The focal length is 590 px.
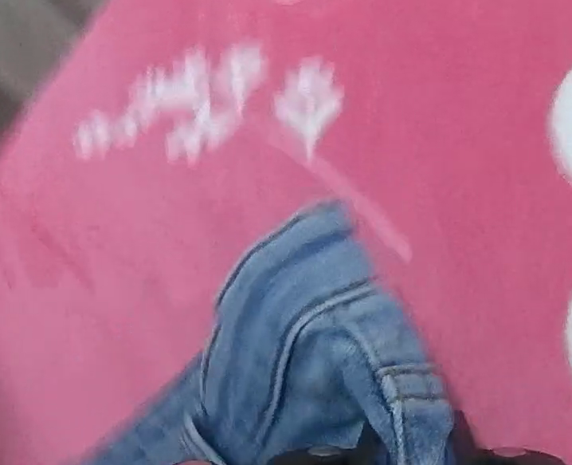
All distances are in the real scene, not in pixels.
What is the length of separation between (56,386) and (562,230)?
0.266m

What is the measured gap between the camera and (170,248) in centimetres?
30.3

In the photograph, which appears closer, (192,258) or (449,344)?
(449,344)

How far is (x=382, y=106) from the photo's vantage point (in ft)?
0.911

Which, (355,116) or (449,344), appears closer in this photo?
(449,344)

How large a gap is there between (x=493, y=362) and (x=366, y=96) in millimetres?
147

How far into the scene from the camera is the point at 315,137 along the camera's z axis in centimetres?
28.9

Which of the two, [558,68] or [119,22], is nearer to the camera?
[558,68]

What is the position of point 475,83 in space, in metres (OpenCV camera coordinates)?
(0.085, -0.070, 0.259)

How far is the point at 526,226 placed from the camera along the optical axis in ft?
0.710

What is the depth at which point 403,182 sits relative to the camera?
253 mm

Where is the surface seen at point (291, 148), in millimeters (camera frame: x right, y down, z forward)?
(2, -41, 293)

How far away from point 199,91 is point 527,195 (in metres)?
0.210

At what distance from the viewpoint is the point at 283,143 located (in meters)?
0.297

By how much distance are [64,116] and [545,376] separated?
0.383 m

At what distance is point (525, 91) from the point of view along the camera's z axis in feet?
0.801

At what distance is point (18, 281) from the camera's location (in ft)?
1.193
